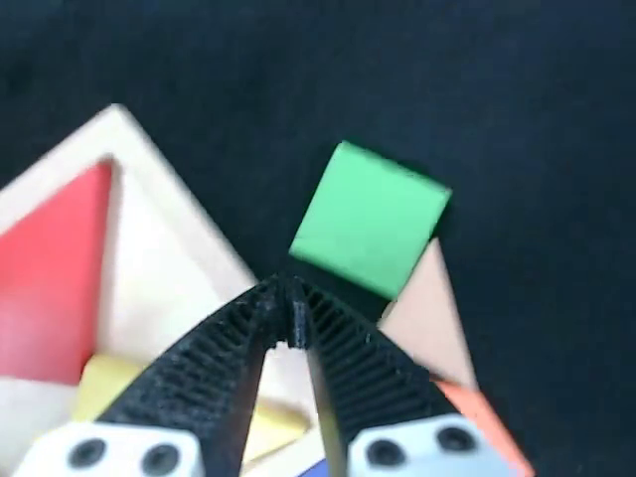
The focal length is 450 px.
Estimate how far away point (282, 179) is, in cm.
13.9
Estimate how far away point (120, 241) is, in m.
0.141
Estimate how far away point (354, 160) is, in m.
0.128
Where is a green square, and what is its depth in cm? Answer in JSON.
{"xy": [374, 211], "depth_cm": 13.0}
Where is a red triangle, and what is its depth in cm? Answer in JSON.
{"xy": [52, 250], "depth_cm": 14.0}
